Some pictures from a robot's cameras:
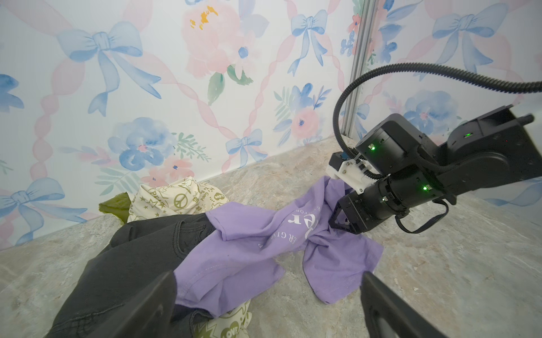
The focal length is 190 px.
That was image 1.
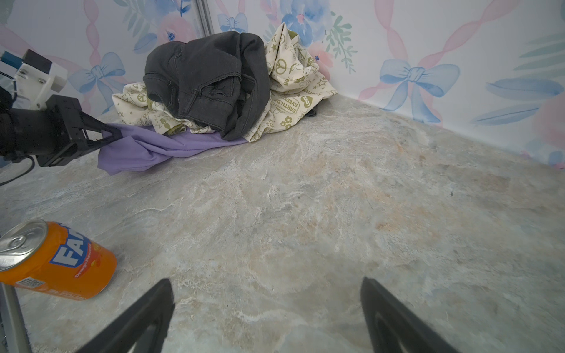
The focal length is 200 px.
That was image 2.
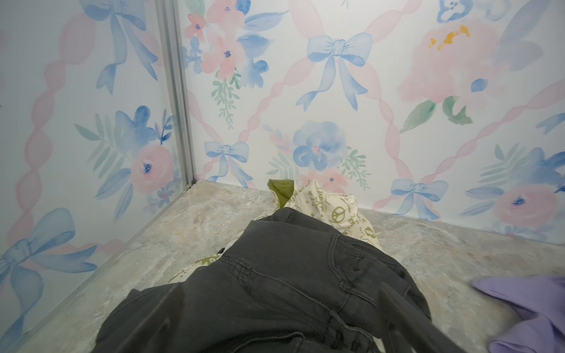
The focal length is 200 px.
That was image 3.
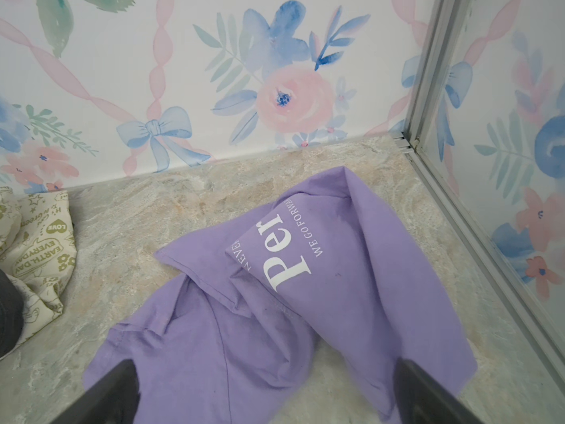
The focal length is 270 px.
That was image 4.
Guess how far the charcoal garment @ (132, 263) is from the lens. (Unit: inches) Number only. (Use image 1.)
12
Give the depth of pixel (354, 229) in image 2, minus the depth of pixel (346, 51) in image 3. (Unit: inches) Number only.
-6
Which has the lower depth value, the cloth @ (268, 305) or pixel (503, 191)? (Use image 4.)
cloth @ (268, 305)
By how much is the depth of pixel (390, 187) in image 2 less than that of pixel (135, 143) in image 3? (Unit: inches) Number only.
4
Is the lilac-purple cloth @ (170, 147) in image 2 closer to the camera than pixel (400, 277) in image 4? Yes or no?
no
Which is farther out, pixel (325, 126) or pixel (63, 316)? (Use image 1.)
pixel (325, 126)
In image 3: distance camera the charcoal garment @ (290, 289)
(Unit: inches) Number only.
9
